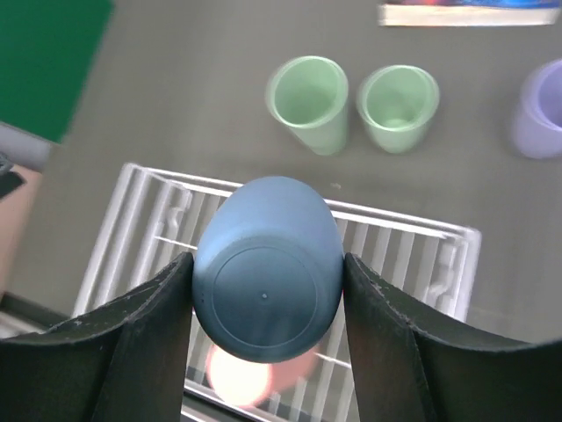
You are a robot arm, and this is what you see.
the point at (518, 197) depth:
41 centimeters
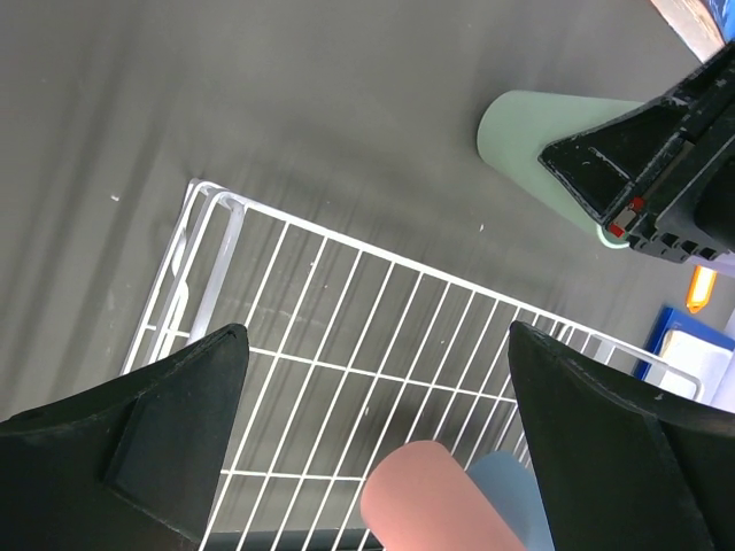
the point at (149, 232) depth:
27 centimeters
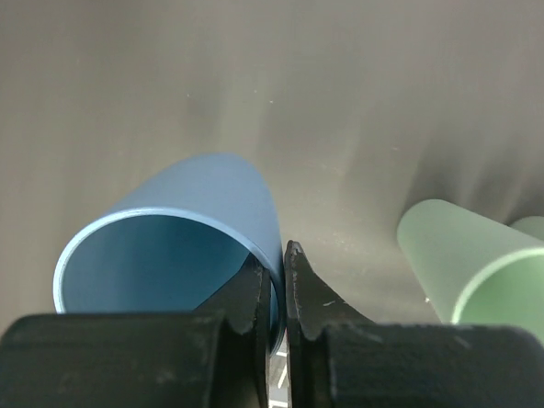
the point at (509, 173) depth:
31 centimeters
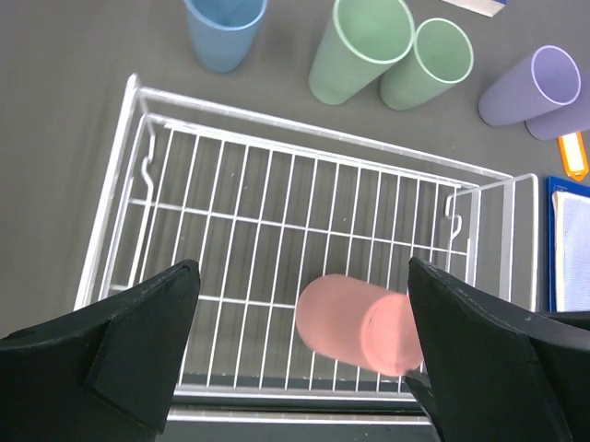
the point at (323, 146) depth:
46 centimeters
